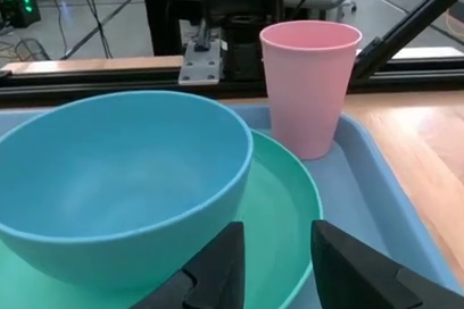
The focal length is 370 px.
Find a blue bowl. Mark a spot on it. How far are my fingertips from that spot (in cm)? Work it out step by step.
Where the fingertips would meet: at (273, 233), depth ≈ 11.0 cm
Blue bowl: at (106, 186), depth ≈ 26.4 cm
Ahead = object depth − fingertip depth = 26.4 − 11.0 = 15.4 cm
Right of the fingertips ≈ -10.6 cm
Down from the fingertips ≈ -0.6 cm
Total distance = √(ahead² + right² + down²) = √(15.4² + (-10.6)² + (-0.6)²) = 18.7 cm
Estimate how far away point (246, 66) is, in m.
0.452
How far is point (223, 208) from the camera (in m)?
0.177
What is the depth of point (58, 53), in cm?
305.5
